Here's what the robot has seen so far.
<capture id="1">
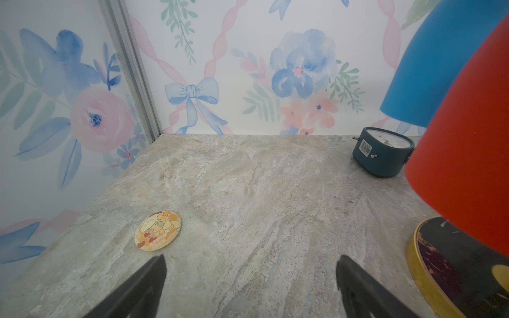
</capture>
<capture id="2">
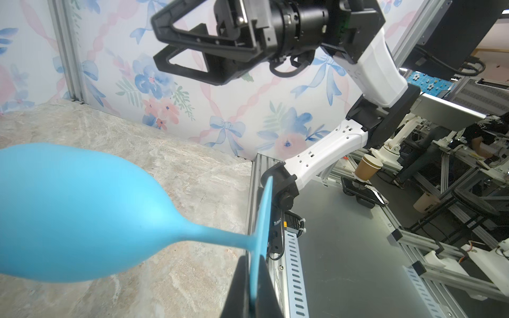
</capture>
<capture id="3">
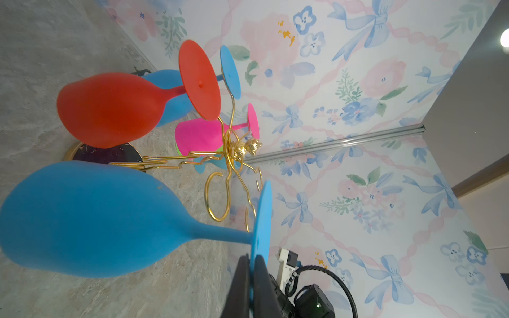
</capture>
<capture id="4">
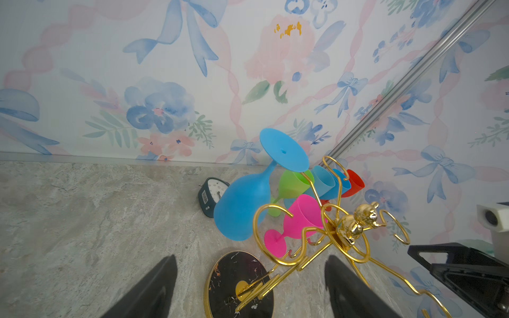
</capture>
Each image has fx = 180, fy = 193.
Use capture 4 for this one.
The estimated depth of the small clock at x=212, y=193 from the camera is 17.6 inches.
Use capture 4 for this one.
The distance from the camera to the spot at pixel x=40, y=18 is 10.3 inches.
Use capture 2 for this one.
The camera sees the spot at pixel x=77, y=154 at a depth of 4.3 inches.
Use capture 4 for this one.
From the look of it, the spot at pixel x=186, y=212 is 17.6 inches from the camera.
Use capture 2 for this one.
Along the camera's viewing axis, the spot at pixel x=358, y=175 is 34.1 inches out.
